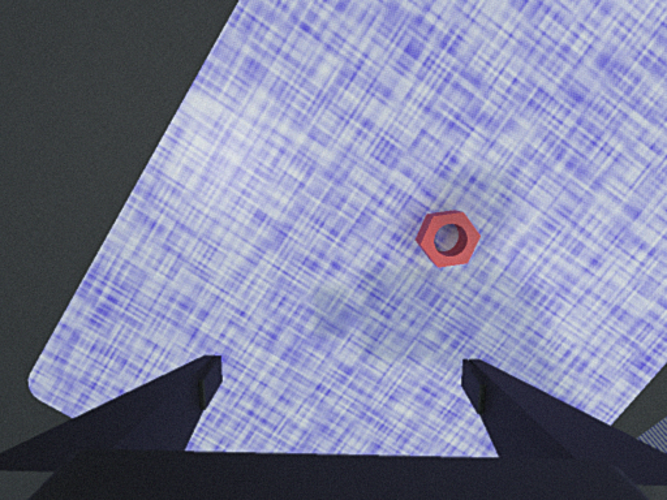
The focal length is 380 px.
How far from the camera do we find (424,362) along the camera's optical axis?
0.872ft

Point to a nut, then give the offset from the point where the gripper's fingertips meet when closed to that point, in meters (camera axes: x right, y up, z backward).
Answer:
[461, 244], offset (0.078, 0.049, -0.098)

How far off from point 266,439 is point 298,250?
5.60 inches

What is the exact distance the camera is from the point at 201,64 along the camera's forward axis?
0.752ft

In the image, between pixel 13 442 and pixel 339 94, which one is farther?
pixel 13 442

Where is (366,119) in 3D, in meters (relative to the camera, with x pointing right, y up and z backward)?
(0.021, 0.081, -0.235)

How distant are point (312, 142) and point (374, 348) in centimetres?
14.4

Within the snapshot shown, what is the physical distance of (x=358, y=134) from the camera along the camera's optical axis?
23.7cm

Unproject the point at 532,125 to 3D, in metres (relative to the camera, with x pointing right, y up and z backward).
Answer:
(0.123, 0.077, -0.236)

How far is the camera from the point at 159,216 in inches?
9.67

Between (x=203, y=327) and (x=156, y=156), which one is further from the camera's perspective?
(x=203, y=327)

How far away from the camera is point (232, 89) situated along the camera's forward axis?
0.231 m

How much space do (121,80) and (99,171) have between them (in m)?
0.058

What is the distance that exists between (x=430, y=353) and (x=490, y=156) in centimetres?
13.7

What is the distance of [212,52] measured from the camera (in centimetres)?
22.7

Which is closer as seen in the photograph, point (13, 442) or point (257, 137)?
point (257, 137)

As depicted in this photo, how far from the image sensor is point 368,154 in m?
0.239

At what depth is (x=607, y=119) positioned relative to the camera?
236mm
